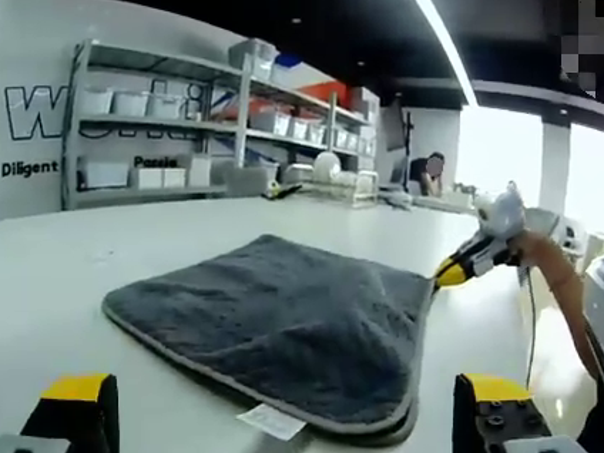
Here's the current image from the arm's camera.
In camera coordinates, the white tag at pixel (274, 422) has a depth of 0.5 ft.
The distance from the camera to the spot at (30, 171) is 5.6 ft.
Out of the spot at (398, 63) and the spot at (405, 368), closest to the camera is the spot at (405, 368).
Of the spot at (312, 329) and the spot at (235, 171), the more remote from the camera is the spot at (235, 171).
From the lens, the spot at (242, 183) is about 7.9 ft away.
